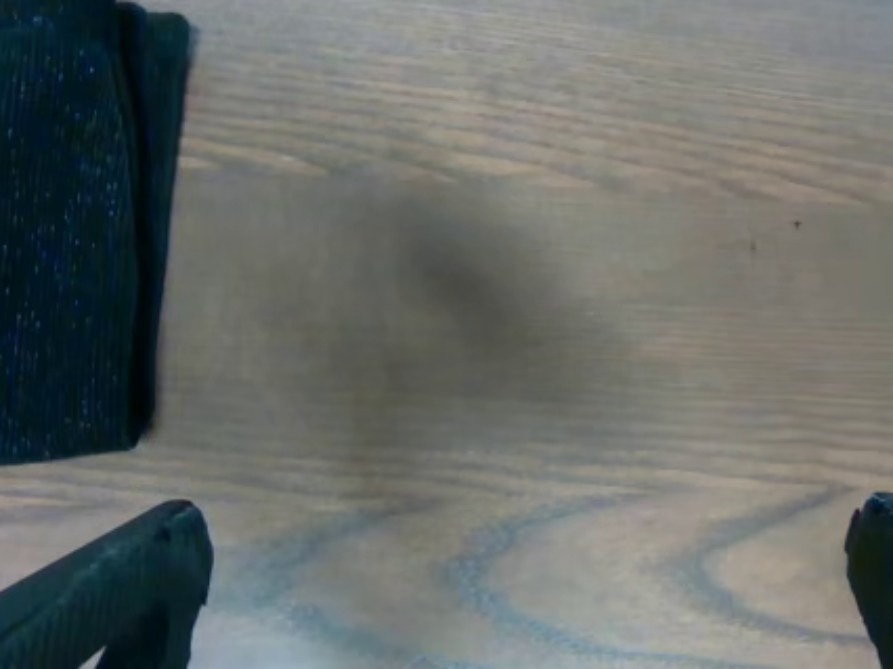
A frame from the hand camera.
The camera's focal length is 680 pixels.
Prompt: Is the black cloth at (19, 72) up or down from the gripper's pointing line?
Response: Up.

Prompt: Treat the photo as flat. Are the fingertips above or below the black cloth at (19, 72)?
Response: Below.

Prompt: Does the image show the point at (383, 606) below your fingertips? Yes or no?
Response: Yes.

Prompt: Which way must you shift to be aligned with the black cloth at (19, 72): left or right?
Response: Left.

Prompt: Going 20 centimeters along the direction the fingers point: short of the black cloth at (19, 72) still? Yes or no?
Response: Yes.

